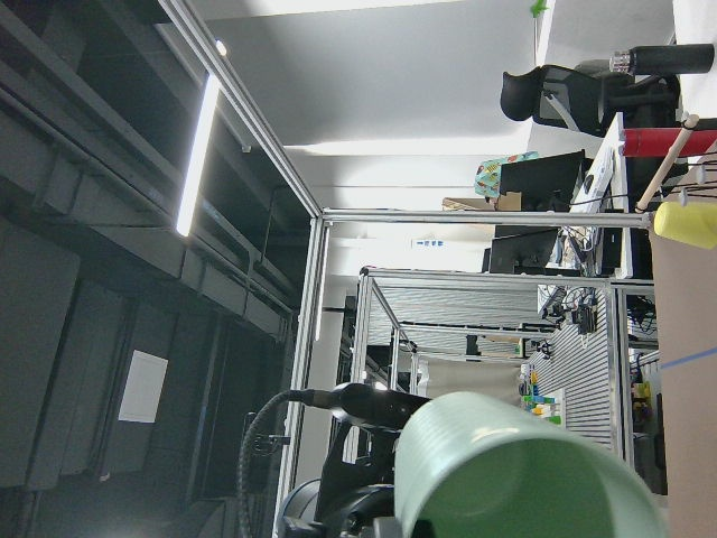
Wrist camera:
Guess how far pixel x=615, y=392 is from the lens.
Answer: About 1.78m
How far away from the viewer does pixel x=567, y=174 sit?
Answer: About 2.17m
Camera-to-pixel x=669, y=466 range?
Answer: About 1.20m
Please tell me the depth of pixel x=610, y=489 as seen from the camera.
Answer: About 0.18m
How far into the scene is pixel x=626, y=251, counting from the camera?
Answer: About 1.93m
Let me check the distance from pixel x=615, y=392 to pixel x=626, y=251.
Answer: About 0.53m
